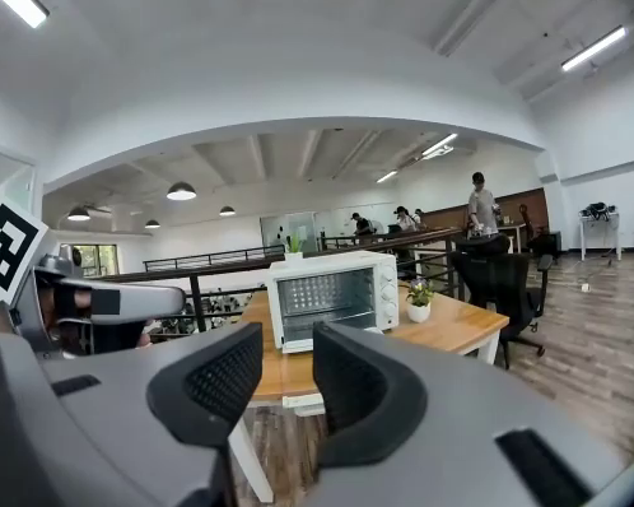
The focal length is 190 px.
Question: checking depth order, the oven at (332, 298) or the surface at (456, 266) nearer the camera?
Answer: The oven at (332, 298).

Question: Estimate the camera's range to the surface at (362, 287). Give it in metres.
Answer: 0.734 m or so.

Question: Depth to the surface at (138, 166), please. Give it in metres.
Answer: Maybe 2.916 m.

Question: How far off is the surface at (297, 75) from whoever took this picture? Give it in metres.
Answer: It's roughly 1.356 m from the lens.

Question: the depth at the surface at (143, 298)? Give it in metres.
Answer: It's 0.114 m away.

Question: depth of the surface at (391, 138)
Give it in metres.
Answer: About 4.266 m.

